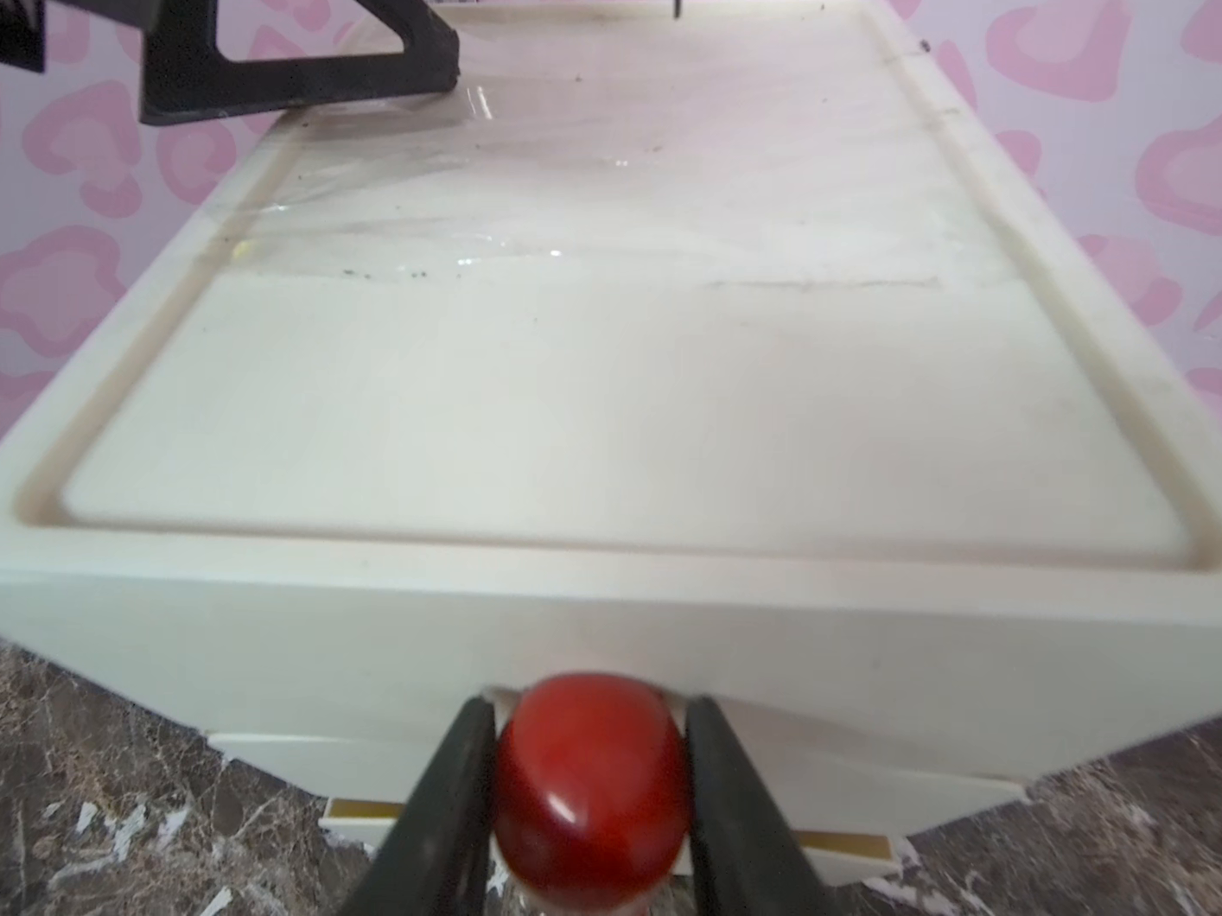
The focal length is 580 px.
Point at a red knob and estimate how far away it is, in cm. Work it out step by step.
Pixel: (588, 762)
Edges: (494, 790), (688, 794)
Size in pixels = √((688 − 494)² + (794 − 790)²) = 194 px
Real size ≈ 2.5 cm
Depth = focal length × real size ÷ size in pixels = 580 × 2.5 ÷ 194 = 7.5 cm
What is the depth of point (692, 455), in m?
0.090
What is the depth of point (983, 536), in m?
0.080
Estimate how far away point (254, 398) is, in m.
0.098
